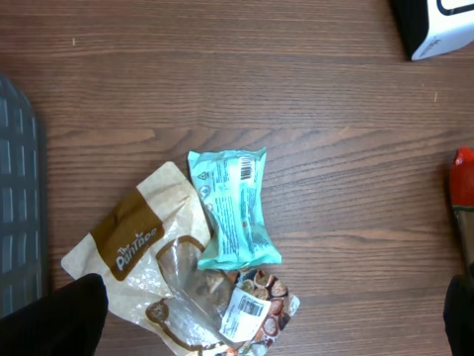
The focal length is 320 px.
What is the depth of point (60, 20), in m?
0.34
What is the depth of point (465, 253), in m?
0.39
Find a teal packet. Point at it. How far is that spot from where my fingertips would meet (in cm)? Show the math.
Where the fingertips would meet: pixel (268, 292), depth ~ 9.5 cm
Teal packet: pixel (226, 172), depth ~ 33.7 cm
Ahead = object depth - fingertip depth = 33.7 - 9.5 = 24.2 cm
Right of the fingertips ~ -4.6 cm
Down from the fingertips ~ -4.1 cm
Straight-line distance = sqrt(ahead**2 + right**2 + down**2) = sqrt(24.2**2 + (-4.6)**2 + (-4.1)**2) = 25.0 cm
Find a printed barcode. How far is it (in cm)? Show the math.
Position in the image: (251, 308)
Opposite edges: (239, 302), (261, 312)
Size in pixels = sqrt((261 - 239)**2 + (312 - 302)**2) = 24 px
Physical size ~ 2.3 cm
Depth = focal length * physical size / size in pixels = 320 * 2.3 / 24 = 30.7 cm
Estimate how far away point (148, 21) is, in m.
0.36
